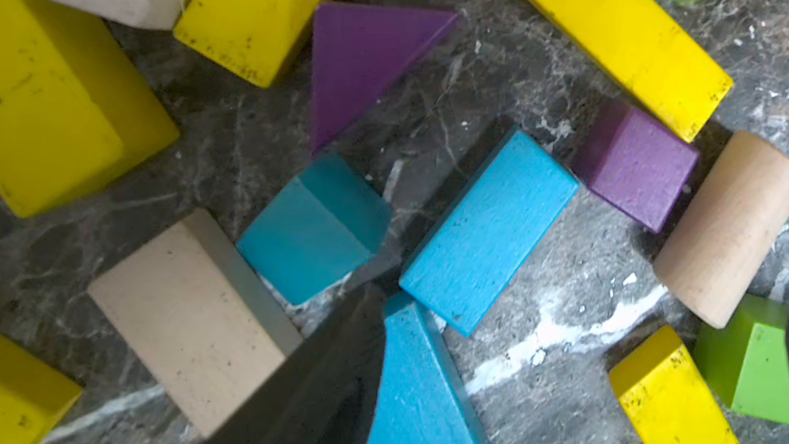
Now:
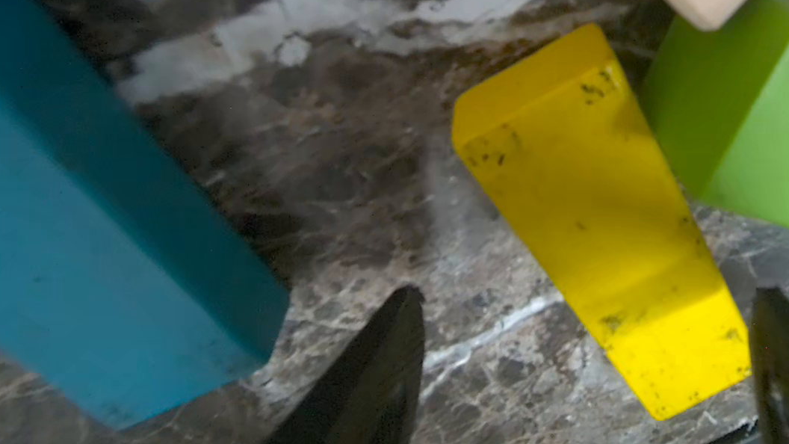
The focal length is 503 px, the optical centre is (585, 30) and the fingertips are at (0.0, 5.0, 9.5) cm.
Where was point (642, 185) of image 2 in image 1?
[702, 408]
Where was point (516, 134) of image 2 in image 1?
[645, 387]
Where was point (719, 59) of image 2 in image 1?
[727, 340]
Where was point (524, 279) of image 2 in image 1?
out of view
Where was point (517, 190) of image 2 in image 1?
[647, 420]
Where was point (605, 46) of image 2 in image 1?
[676, 337]
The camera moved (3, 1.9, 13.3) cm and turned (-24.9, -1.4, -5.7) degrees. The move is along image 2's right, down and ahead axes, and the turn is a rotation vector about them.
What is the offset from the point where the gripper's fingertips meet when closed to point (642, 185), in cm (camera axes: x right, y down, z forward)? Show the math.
Same point in image 1: (702, 408)
Lens distortion: small, but non-square pixels can throw off triangulation
Depth ≈ 9.0 cm
Right of the camera ≈ 1.0 cm
Down from the camera ≈ 2.6 cm
Offset = (right, down, depth) - fingertips = (1.0, 2.6, 9.0) - (0.0, 5.0, 9.5) = (1.0, -2.4, -0.5) cm
Between the fingers? no
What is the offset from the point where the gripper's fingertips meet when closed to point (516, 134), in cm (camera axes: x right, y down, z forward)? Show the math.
Same point in image 1: (645, 387)
Lens distortion: small, but non-square pixels can throw off triangulation
Depth ≈ 8.1 cm
Right of the camera = (x - centre x) × depth / focal length = (516 - 585) × 8.1 / 503 = -1.1 cm
Down from the camera = (y - centre y) × depth / focal length = (134 - 30) × 8.1 / 503 = 1.7 cm
Offset = (right, down, depth) - fingertips = (-1.1, 1.7, 8.1) - (0.0, 5.0, 9.5) = (-1.1, -3.3, -1.4) cm
Between the fingers? no
